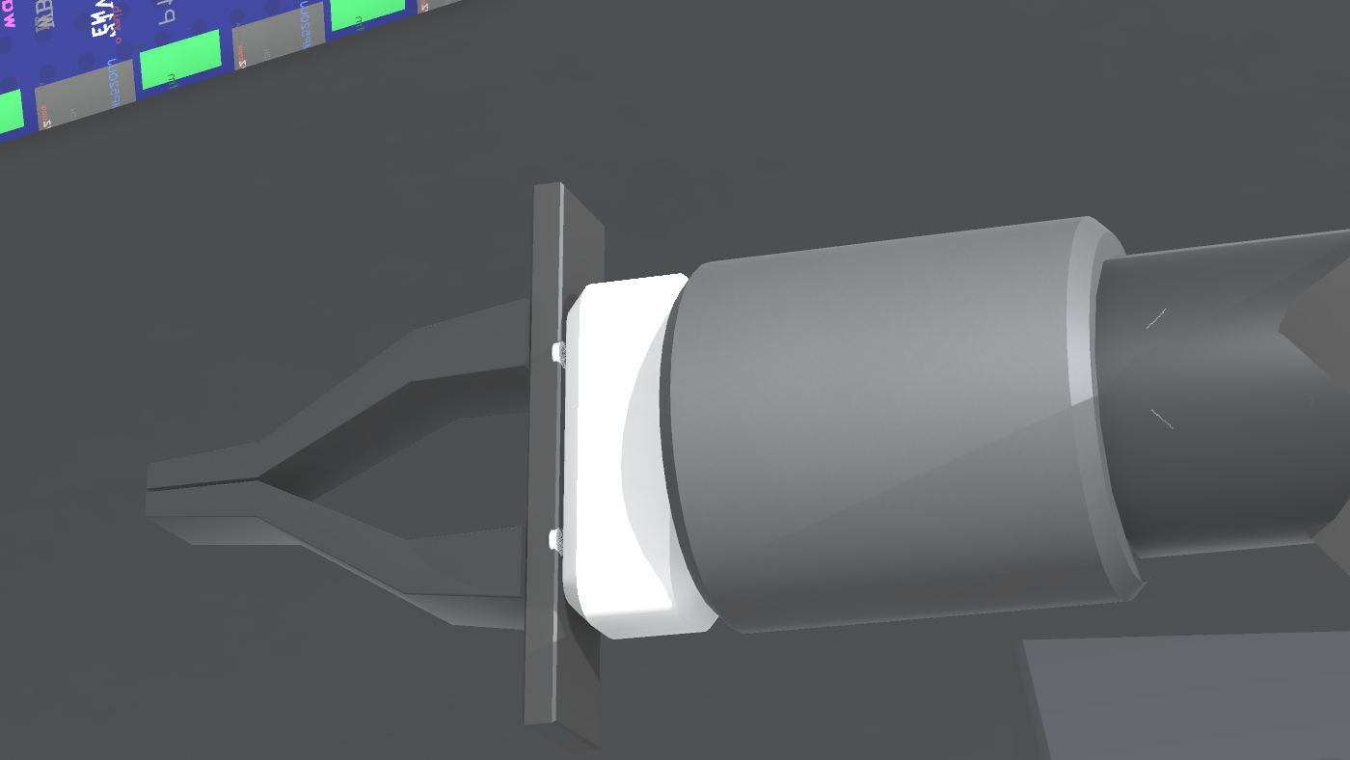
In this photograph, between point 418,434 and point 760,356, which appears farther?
point 418,434

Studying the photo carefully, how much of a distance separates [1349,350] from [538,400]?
143mm

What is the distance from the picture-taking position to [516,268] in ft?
8.34

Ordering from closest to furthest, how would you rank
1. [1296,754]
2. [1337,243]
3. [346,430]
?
[1337,243] → [346,430] → [1296,754]

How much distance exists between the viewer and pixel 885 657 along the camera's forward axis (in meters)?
2.11

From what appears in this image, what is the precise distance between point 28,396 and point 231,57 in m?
0.54

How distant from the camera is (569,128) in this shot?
2741mm

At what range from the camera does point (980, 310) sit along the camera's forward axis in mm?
534

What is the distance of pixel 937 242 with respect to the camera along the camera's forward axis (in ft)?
1.81

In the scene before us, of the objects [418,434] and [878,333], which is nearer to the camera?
[878,333]

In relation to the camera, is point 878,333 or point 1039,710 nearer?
point 878,333

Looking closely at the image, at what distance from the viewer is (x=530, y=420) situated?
0.58 m

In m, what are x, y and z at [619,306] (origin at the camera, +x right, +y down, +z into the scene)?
(-0.010, -0.013, 0.578)

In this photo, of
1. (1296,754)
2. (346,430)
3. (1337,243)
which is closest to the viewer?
(1337,243)

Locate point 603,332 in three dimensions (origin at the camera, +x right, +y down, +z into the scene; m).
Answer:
(-0.012, -0.008, 0.577)

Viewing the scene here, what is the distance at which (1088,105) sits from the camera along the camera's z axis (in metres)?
2.78

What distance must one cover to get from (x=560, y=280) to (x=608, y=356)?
1.9 centimetres

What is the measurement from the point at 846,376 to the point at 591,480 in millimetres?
55

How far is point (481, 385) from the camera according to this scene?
589mm

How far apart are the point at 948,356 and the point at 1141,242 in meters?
2.07

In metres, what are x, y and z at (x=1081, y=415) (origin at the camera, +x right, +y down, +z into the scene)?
(0.064, 0.006, 0.525)

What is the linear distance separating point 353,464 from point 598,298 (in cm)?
5.9

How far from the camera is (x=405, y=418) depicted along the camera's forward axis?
59.8 cm
